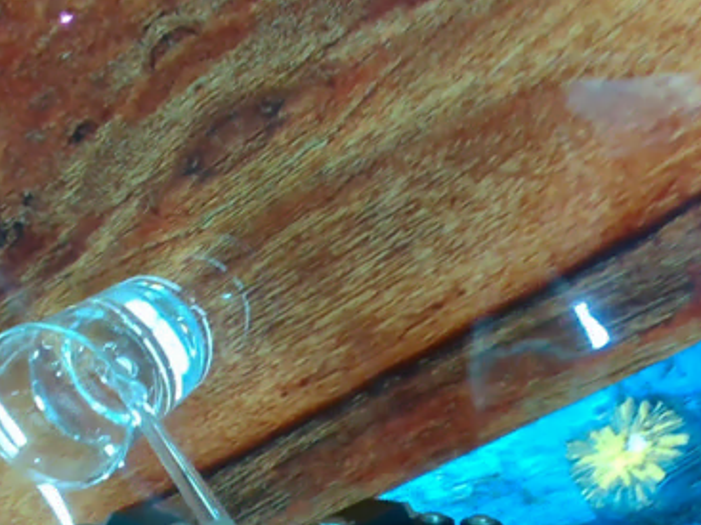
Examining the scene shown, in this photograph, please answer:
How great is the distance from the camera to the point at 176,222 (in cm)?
49.1

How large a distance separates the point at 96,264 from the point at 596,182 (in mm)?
284

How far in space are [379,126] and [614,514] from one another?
240mm

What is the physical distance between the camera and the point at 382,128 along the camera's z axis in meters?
0.456

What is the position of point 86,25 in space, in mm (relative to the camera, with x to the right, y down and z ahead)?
(-147, -133, 478)

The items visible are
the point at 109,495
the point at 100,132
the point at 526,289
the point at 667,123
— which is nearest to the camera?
the point at 667,123

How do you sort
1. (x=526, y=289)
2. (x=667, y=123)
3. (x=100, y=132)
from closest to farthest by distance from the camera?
(x=667, y=123) < (x=526, y=289) < (x=100, y=132)

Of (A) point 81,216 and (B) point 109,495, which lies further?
(B) point 109,495

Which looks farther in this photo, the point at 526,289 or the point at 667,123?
the point at 526,289

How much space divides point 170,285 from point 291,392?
0.094m

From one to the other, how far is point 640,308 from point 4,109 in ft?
1.213

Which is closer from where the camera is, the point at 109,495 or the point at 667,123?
the point at 667,123

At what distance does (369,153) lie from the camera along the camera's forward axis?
460mm

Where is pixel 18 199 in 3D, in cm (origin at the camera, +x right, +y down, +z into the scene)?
(-20.2, -3.9, 51.0)

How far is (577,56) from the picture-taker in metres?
0.429

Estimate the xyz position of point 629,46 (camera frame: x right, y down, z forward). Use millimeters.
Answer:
(129, -100, 424)

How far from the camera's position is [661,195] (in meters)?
0.434

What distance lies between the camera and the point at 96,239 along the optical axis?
19.87 inches

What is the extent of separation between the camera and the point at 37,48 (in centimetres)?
48.6

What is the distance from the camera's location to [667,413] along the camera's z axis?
0.456 metres

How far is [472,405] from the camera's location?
476mm

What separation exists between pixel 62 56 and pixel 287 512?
11.75 inches

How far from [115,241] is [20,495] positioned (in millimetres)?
196
